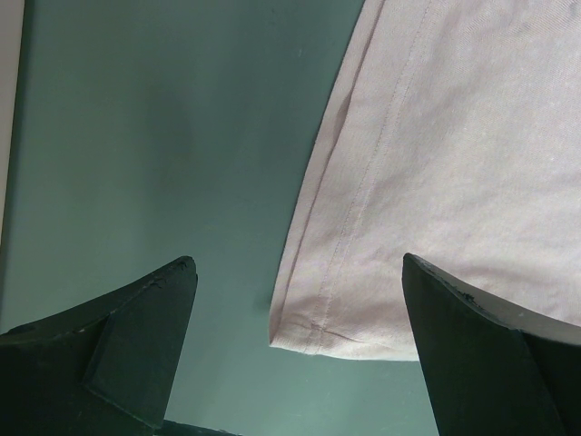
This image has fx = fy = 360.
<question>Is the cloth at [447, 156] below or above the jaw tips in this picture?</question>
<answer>In the picture, the cloth at [447, 156] is above the jaw tips.</answer>
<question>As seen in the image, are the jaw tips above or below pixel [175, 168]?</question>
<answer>In the image, the jaw tips are below pixel [175, 168].</answer>
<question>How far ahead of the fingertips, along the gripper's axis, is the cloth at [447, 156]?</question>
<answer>It's 61 millimetres.</answer>
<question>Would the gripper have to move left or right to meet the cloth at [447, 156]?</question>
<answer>Right, no doubt.</answer>
